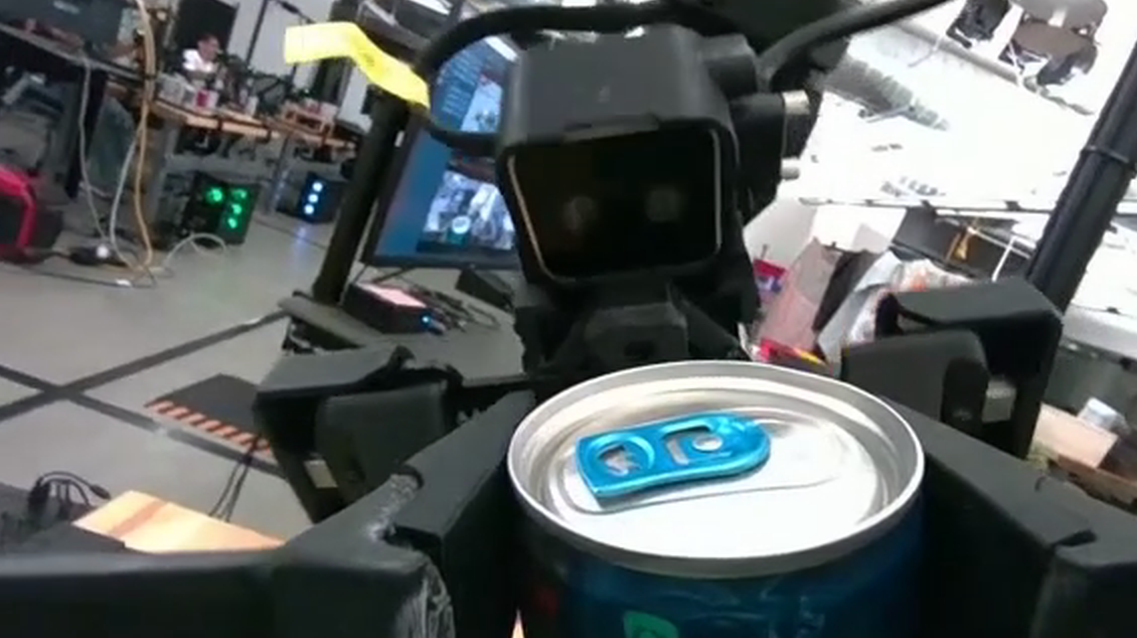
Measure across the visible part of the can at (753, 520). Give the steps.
Physical span ≈ 4.5 cm
Edges: (524, 520), (920, 520)
Span in the image = 920 − 524 = 396 px
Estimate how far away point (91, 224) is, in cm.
351.7
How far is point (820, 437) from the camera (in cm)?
8.5
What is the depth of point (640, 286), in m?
0.156
